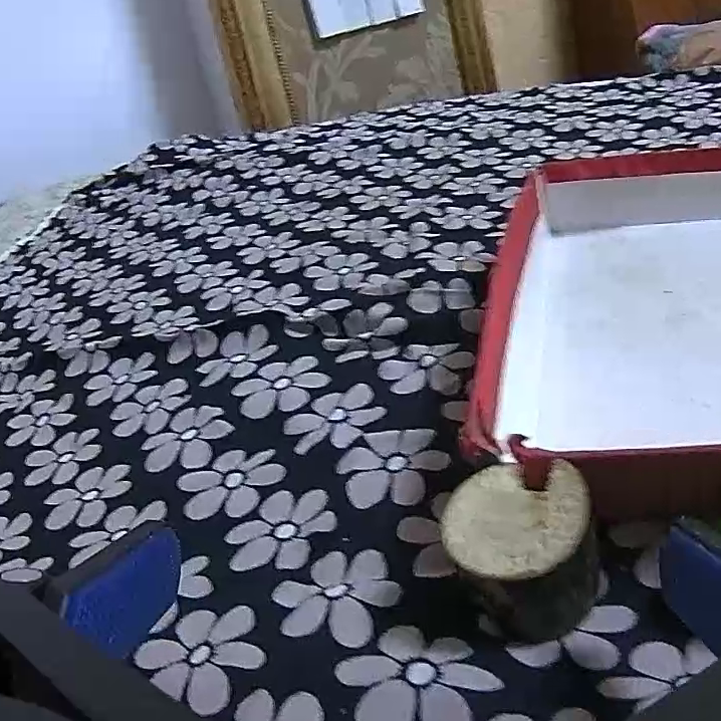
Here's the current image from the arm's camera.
Does the cut stub fall inside the right half of the frame?
yes
To back away from the red-rimmed tray at column 710, row 328, should the gripper move toward the right or left side of the image?
left
Is the cut stub lost if only the left half of the frame is kept?
yes
